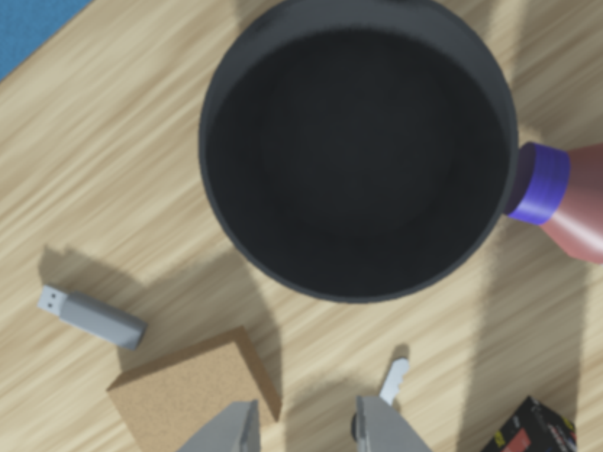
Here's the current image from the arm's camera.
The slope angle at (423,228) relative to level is 68°.
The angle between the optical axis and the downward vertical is 15°.
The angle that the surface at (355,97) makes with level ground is 0°.
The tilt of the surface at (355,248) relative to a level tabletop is 66°.
